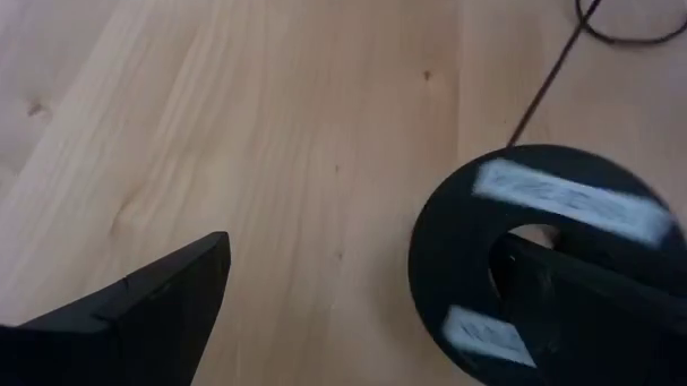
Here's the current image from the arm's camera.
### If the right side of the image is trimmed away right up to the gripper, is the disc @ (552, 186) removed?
yes

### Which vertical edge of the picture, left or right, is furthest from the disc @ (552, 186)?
left

